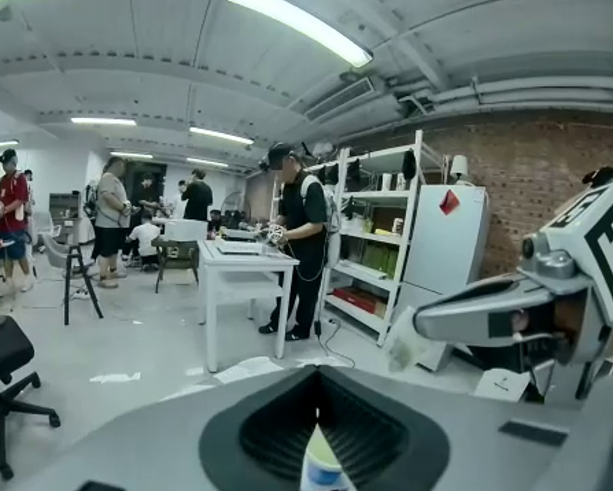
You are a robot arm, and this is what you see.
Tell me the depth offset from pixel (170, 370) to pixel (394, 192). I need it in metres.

About 0.67 meters

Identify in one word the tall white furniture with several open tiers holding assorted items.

Shelf

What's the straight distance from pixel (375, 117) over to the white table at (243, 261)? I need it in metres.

About 2.47 meters

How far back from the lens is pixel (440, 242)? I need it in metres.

About 1.43 meters

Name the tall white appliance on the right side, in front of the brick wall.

A refrigerator.

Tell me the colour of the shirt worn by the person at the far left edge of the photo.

The shirt is red.

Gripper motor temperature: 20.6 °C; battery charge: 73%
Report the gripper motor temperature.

20.6 °C

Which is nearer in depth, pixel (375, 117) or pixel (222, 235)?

Pixel (222, 235)

